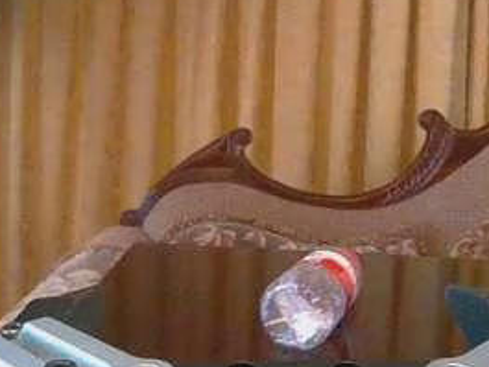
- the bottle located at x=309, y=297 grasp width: 61 mm
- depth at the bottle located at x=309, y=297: 597 mm
